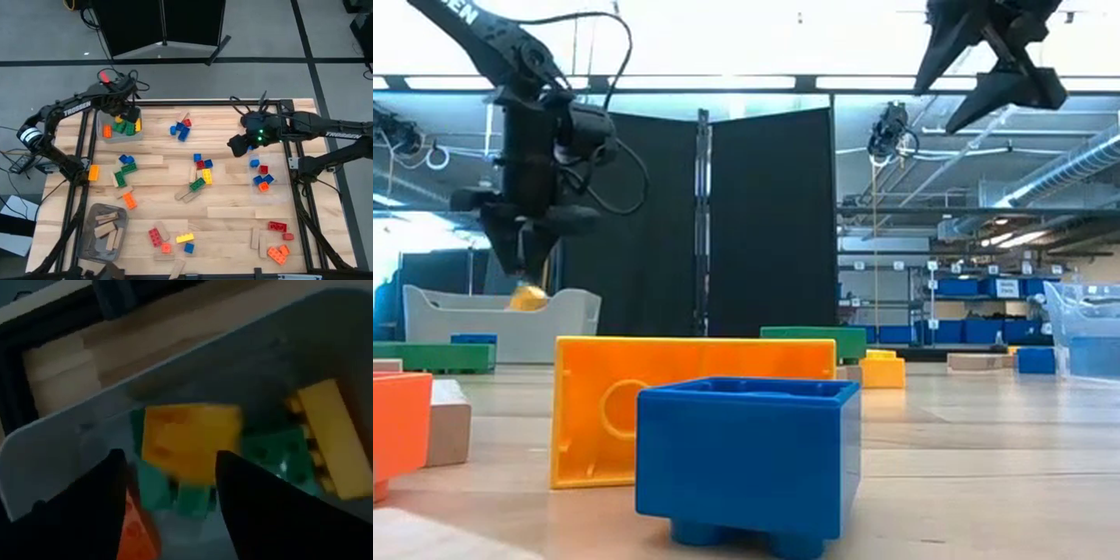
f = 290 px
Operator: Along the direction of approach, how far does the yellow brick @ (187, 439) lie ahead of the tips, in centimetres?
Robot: 4.1cm
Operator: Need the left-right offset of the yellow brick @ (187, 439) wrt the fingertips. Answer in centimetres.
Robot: right by 1.0cm
